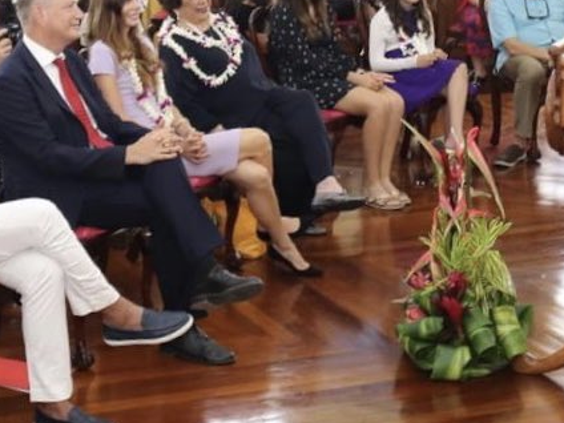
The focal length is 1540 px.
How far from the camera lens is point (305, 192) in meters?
5.83

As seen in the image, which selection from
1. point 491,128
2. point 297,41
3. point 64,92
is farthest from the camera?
point 491,128

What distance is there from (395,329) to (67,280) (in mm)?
1173

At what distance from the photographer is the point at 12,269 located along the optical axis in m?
3.87

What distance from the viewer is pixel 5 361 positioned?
4.47 metres

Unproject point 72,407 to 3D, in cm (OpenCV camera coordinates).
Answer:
(-53, 50, 394)

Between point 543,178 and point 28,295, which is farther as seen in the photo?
point 543,178

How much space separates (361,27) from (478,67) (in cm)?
100

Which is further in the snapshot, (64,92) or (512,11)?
(512,11)

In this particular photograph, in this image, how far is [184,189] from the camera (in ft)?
15.2

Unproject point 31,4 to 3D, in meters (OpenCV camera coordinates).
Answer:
(-0.73, -0.60, 4.45)

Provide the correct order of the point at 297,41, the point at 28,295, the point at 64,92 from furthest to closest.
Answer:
the point at 297,41 > the point at 64,92 > the point at 28,295

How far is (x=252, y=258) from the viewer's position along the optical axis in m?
5.61

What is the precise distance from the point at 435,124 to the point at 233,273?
125 inches

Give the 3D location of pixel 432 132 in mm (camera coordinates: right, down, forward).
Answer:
(786, -414, 8083)

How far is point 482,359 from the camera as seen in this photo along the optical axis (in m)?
4.40

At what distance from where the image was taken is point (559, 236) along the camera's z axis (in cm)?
598

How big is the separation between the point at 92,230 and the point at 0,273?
2.37 feet

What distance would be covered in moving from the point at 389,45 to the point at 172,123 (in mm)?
1921

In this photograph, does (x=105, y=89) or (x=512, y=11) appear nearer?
(x=105, y=89)

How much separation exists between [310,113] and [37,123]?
5.34 ft

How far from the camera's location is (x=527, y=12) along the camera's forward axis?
7515mm

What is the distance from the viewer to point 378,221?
6243 millimetres
